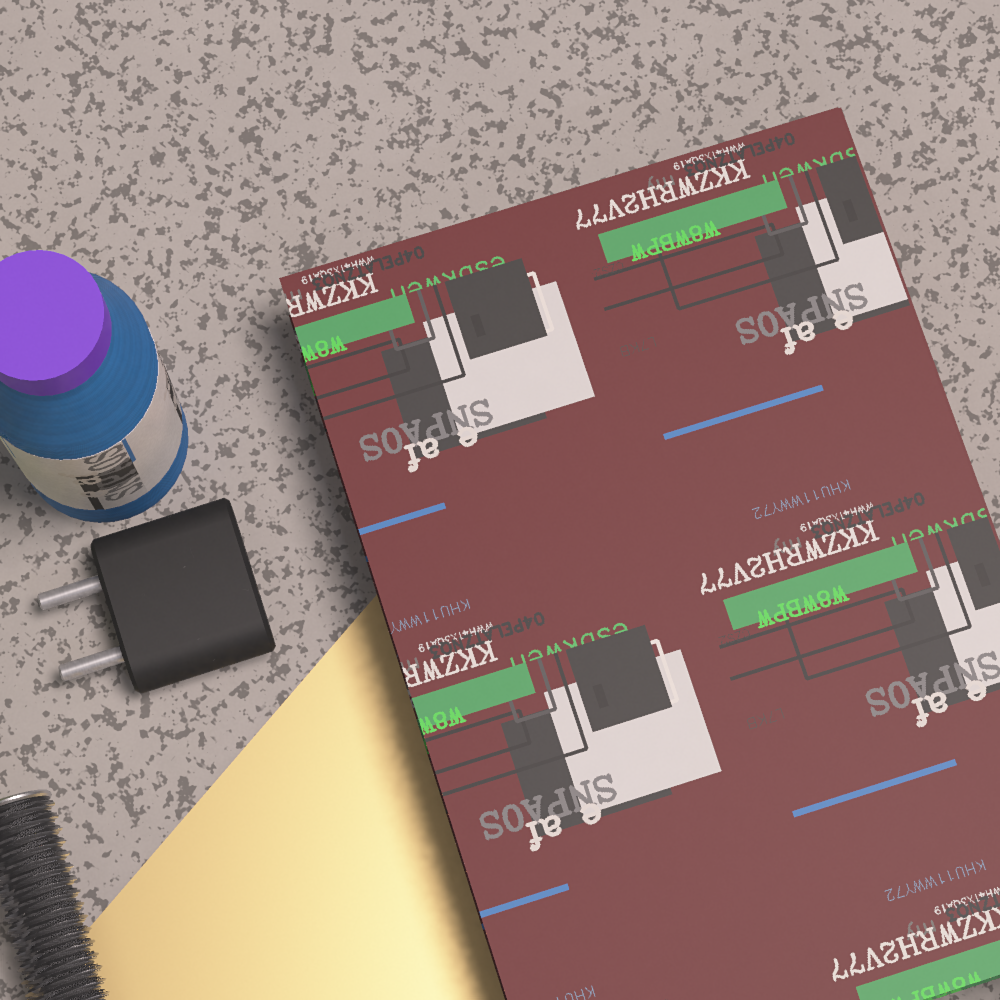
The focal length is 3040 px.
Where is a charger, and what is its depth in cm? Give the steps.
Position in the image: (173, 598)
Endpoints: (126, 529), (175, 682)
Apparent span = √((175 − 126)² + (682 − 529)²) = 161 px
Physical span ≈ 4.0 cm
Depth = focal length × physical span / apparent span = 3040 × 4.0 / 161 = 75.5 cm
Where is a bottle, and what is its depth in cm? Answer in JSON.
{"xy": [84, 391], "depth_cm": 68.5}
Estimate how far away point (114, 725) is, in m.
0.763
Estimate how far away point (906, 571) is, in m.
0.736
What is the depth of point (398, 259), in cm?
75.5
